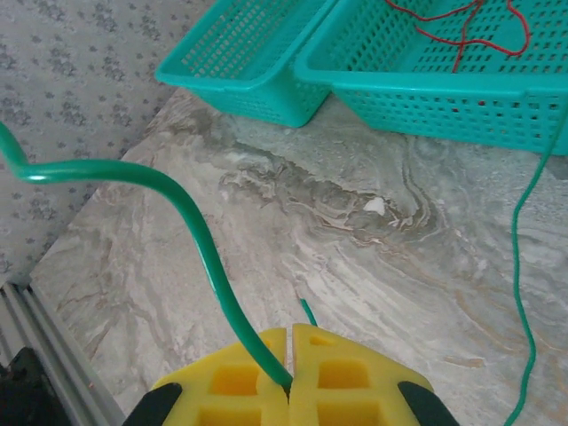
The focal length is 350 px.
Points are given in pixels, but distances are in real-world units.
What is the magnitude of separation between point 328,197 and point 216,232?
0.473 feet

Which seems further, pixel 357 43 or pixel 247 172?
pixel 247 172

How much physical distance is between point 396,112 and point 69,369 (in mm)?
471

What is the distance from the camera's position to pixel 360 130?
38.8 cm

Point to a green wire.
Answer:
[200,222]

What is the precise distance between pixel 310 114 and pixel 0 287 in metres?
0.628

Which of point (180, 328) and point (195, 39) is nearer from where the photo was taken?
point (180, 328)

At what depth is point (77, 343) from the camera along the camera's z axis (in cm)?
43.2

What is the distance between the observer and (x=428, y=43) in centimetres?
40.1

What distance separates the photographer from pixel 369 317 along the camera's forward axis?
275mm

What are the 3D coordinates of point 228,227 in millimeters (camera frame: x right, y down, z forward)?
(-67, 17, 411)

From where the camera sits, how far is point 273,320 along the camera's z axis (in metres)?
0.316

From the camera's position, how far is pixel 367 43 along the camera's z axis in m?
0.363

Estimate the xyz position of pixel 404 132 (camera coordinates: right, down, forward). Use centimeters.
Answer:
(12.0, -8.1, 34.7)

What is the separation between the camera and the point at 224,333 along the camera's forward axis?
0.334 m

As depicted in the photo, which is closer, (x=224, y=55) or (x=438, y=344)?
(x=438, y=344)

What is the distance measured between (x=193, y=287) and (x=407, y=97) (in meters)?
0.288

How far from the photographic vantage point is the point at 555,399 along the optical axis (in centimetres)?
19.9
